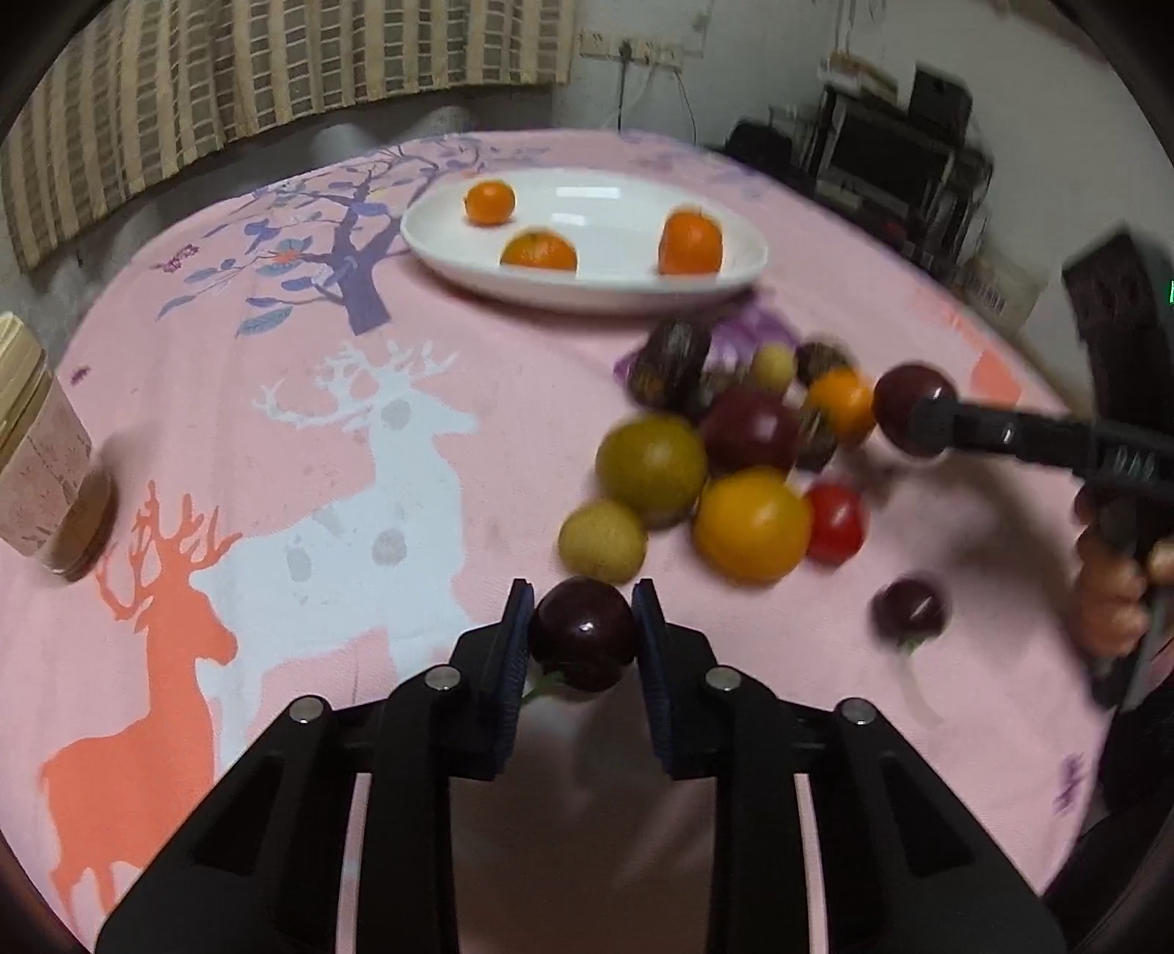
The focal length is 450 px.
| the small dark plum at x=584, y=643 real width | 2.7 cm |
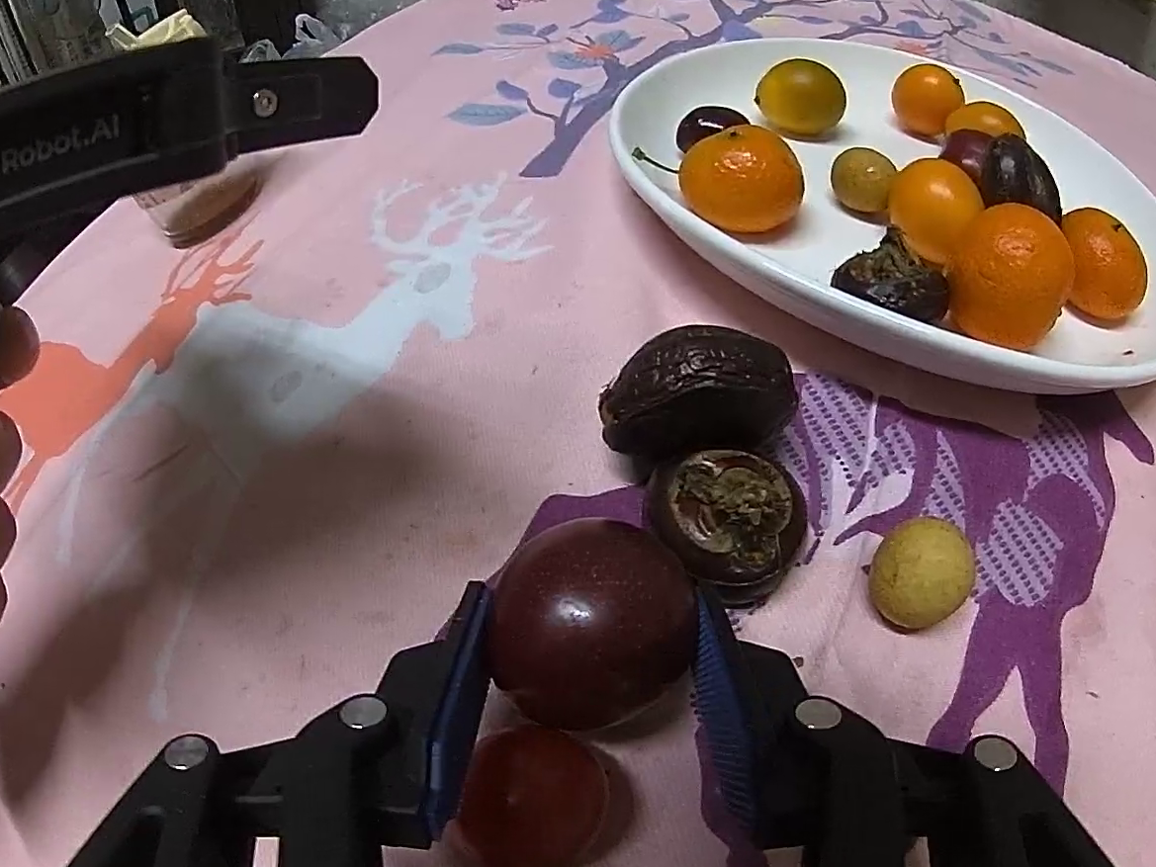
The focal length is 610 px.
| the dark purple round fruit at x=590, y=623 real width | 3.8 cm |
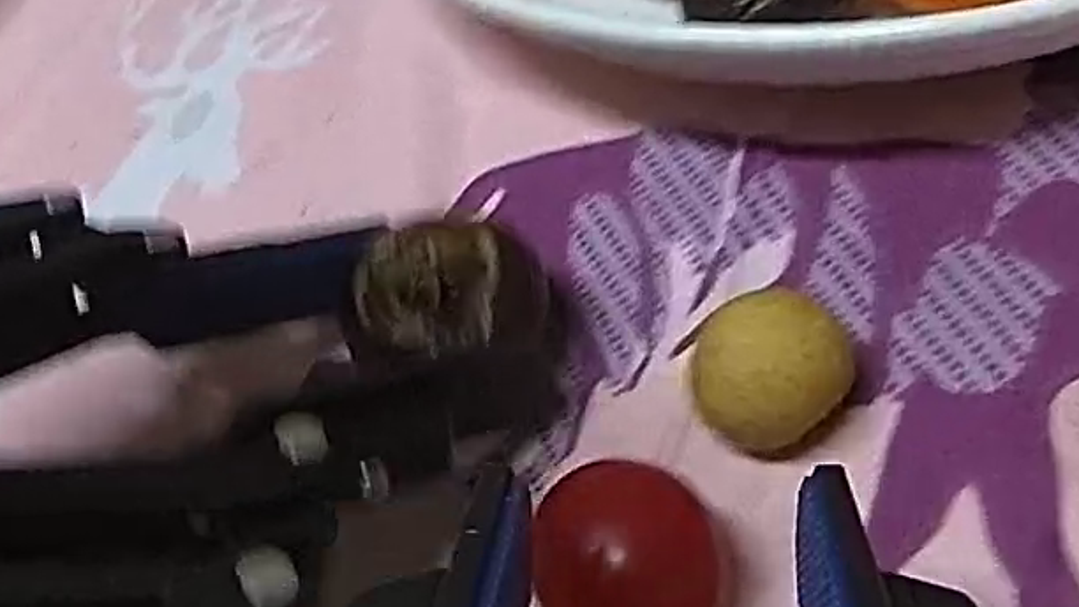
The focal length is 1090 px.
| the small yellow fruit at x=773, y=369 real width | 2.6 cm |
